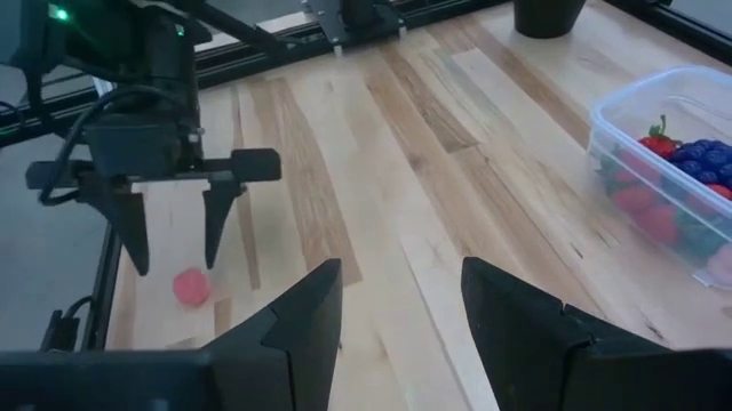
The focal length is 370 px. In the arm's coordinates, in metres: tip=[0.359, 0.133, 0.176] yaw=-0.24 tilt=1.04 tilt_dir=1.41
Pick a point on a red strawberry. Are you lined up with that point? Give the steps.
Red strawberry: at (654, 222)
Where the gripper would land if it went straight down: (417, 407)
Error right in the image ≈ 0.202 m
Error up in the image ≈ 0.126 m
Image right, in the arm's axes = (cos(yaw), sin(yaw)) = (cos(-0.24), sin(-0.24)) = (0.971, -0.238)
Image up, in the arm's axes = (-sin(yaw), cos(yaw)) = (0.238, 0.971)
Move = error right × image right + error up × image up = 0.202 × (0.971, -0.238) + 0.126 × (0.238, 0.971) = (0.226, 0.074) m
Target = tip + move = (0.359, 0.133) + (0.226, 0.074) = (0.585, 0.207) m
Length of the move = √(0.226² + 0.074²) = 0.238 m
Lined up (within 0.02 m)? 0.238 ≥ 0.02, so no
